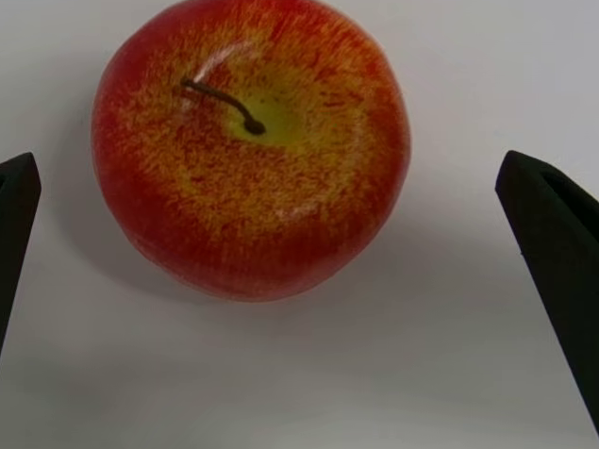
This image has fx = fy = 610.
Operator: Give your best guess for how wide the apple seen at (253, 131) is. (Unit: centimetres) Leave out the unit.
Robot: 7.5
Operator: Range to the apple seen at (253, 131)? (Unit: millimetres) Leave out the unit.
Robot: 138
